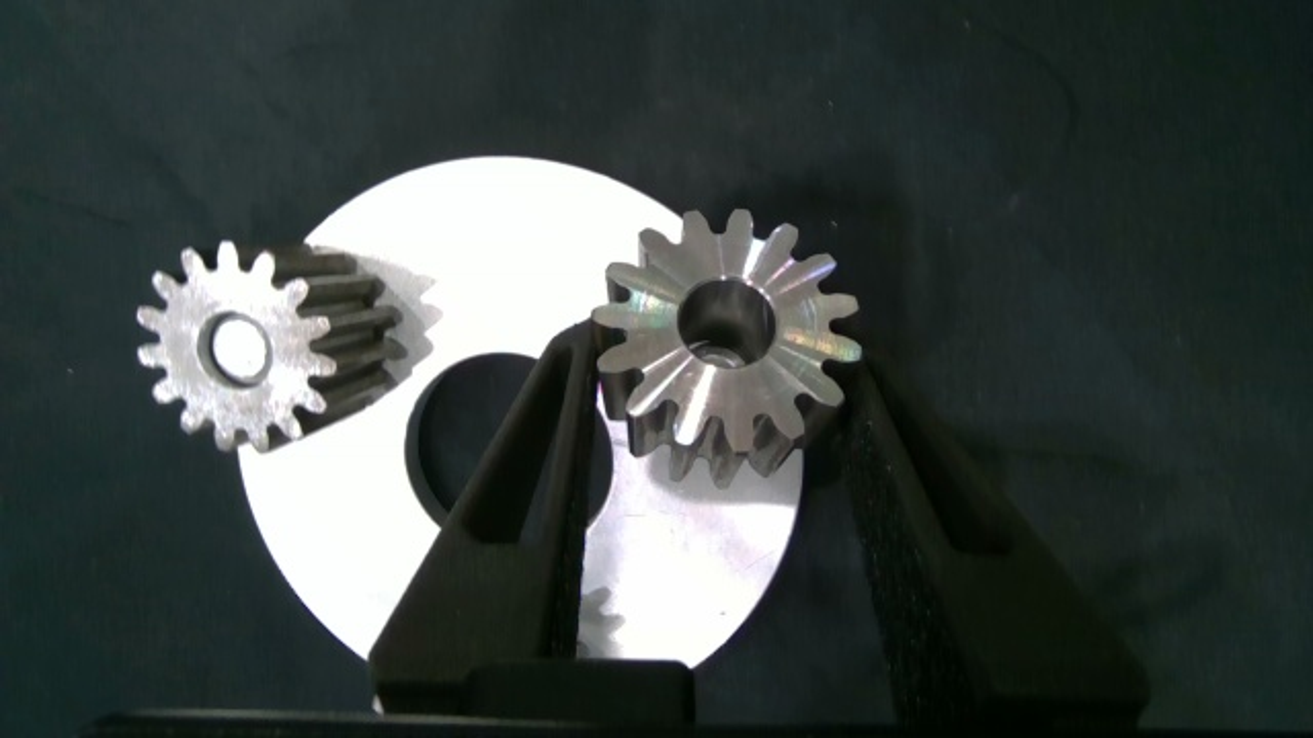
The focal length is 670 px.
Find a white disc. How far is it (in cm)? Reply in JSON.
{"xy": [678, 585], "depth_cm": 15.3}
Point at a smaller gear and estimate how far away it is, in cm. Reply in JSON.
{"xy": [232, 351], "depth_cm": 13.0}
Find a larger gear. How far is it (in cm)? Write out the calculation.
Pixel: (723, 324)
Endpoints: (635, 264), (813, 431)
Size in pixels = sqrt((813 - 635)^2 + (431 - 264)^2) = 244 px
Real size ≈ 4.0 cm
Depth = focal length * real size / size in pixels = 670 * 4.0 / 244 = 11.0 cm
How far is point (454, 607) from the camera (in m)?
0.070
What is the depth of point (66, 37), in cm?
15.6
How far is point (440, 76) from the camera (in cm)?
15.0
